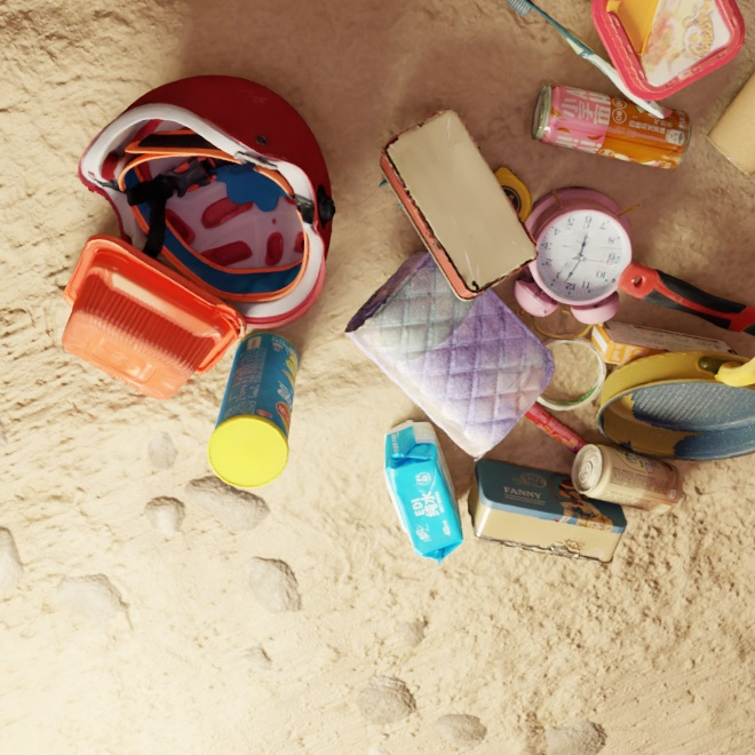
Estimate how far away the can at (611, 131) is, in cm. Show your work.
Edge pixels: (535, 108), (688, 142)
Actual size ~ 15.3 cm
Size in pixels = sqrt((688 - 535)**2 + (142 - 108)**2) = 157 px
Focal length ~ 1050 px
Distance = focal length * actual size / size in pixels = 1050 * 15.3 / 157 = 102.3 cm
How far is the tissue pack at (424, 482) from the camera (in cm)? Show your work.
Edge pixels: (400, 423), (440, 560)
Actual size ~ 15.5 cm
Size in pixels = sqrt((440 - 400)**2 + (560 - 423)**2) = 143 px
Distance = focal length * actual size / size in pixels = 1050 * 15.5 / 143 = 113.8 cm
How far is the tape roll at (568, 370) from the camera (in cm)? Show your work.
Edge pixels: (570, 339), (570, 411)
Actual size ~ 7.8 cm
Size in pixels = 411 - 339 = 72 px
Distance = focal length * actual size / size in pixels = 1050 * 7.8 / 72 = 113.8 cm
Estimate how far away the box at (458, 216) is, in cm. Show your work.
Edge pixels: (411, 128), (502, 281)
Actual size ~ 16.8 cm
Size in pixels = sqrt((502 - 411)**2 + (281 - 128)**2) = 178 px
Distance = focal length * actual size / size in pixels = 1050 * 16.8 / 178 = 99.1 cm
